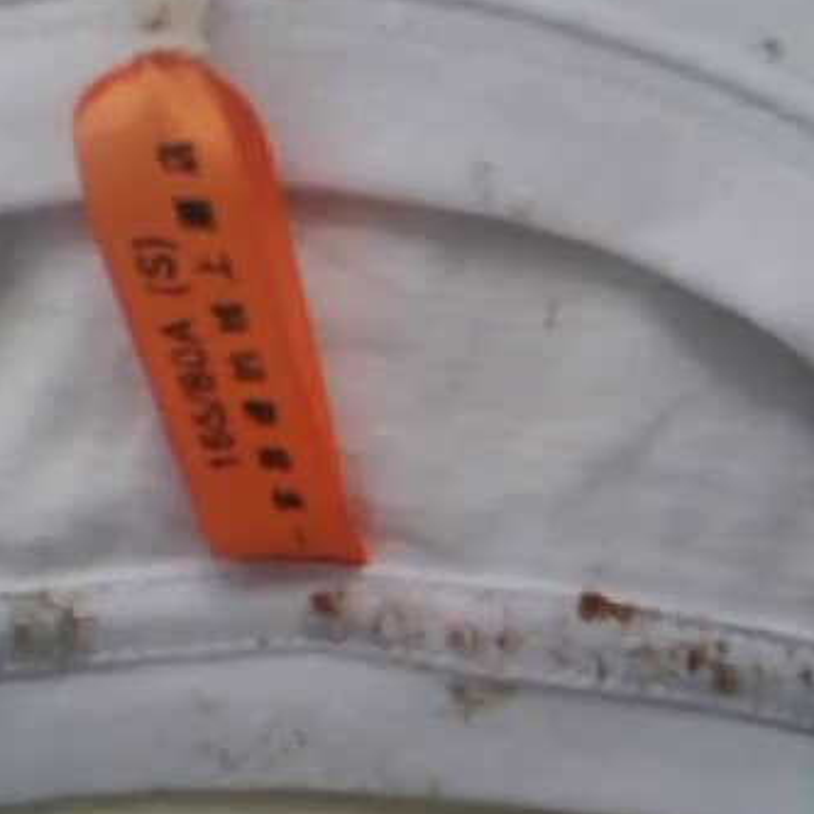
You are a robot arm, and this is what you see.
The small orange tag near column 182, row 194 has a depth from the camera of 3.4 inches.
